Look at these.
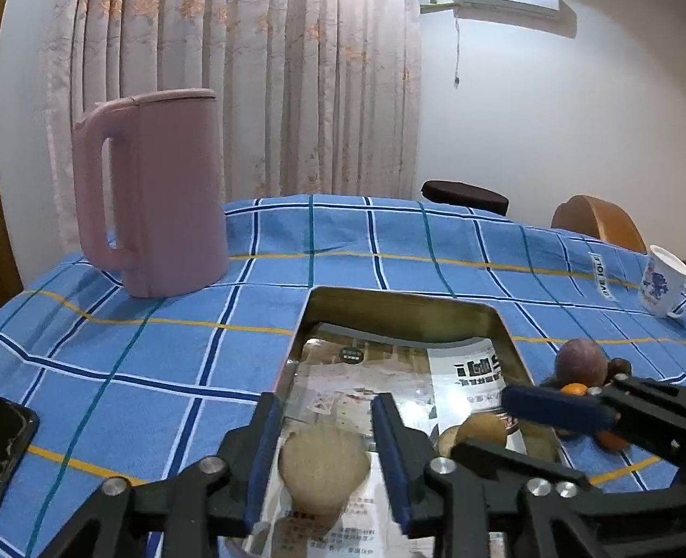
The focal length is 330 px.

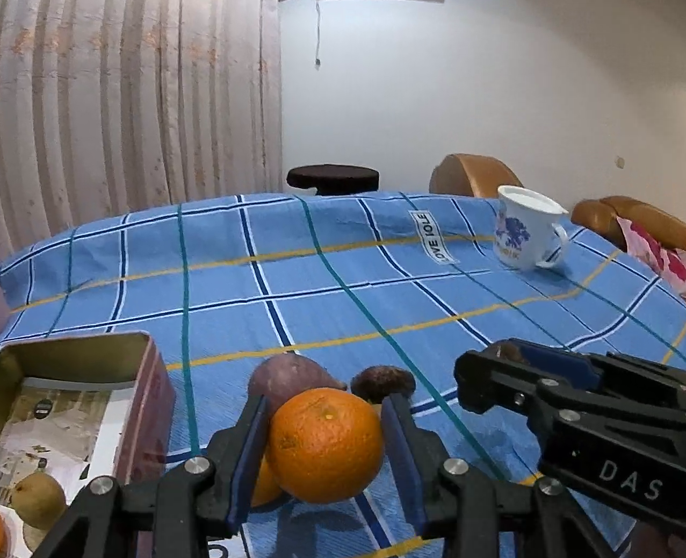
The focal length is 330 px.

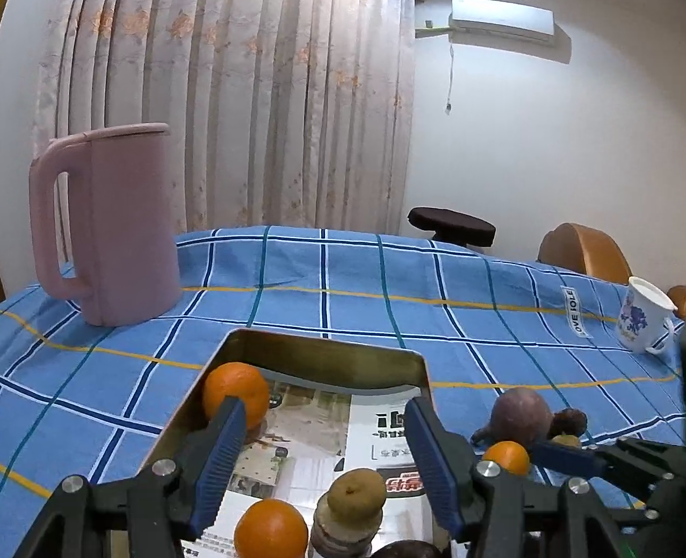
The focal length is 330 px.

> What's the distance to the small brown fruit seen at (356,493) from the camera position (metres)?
0.117 m
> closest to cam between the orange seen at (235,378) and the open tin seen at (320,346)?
the orange
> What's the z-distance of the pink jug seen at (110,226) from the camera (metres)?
0.269 m
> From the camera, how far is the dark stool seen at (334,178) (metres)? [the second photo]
2.020 m
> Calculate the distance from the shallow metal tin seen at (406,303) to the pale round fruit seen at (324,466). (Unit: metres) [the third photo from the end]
0.169 m
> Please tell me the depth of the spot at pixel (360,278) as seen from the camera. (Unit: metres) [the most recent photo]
0.424 m
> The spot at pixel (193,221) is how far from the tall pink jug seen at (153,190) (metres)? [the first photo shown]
0.055 m
